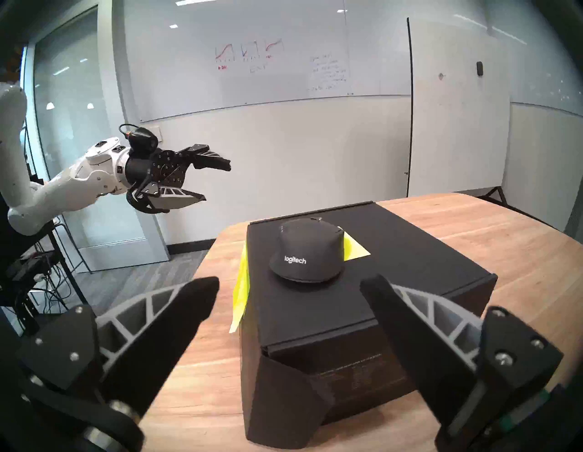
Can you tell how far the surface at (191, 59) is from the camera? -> 1.524 m
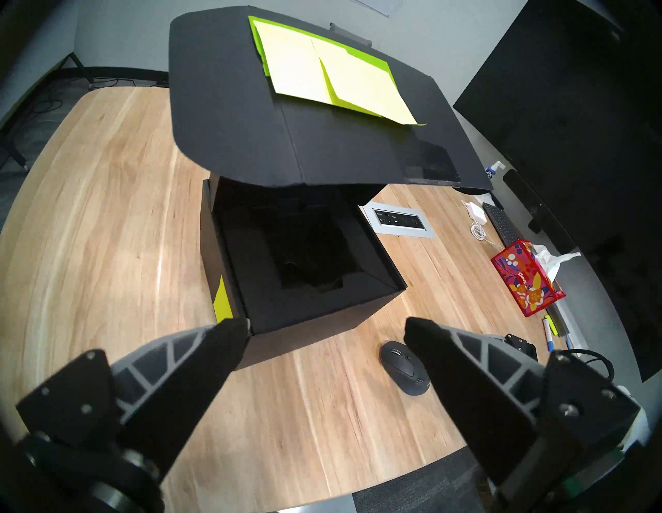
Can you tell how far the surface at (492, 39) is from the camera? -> 1.184 m
